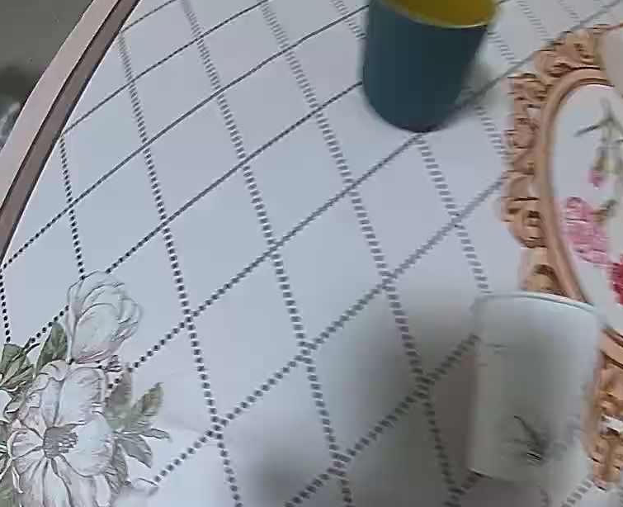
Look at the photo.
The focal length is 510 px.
Q1. Need to know the nearer one: pixel (52, 77) or pixel (407, 79).
A1. Pixel (407, 79).

Q2. How far away does pixel (190, 2) sit from the point where this was shot?
A2. Around 381 mm.

Q3. Compared with pixel (69, 377), is pixel (132, 50) closer to the camera? Write 1 for yes and 0 for no.
A3. 0

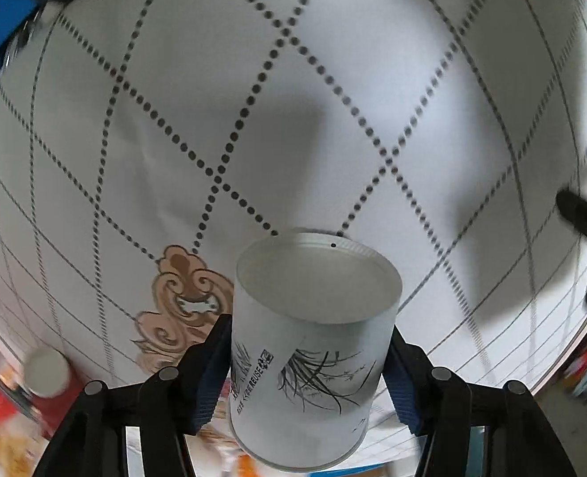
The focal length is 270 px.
Q4. Need to know the nearer one: pixel (215, 85) or pixel (517, 287).
A4. Pixel (215, 85).

Q5. How far away does pixel (491, 413) sit from the point where this was shot?
A5. Around 52 mm.

Q6. Compared with pixel (390, 294), is pixel (530, 300) closer to the camera? Write 1 for yes and 0 for no.
A6. 0

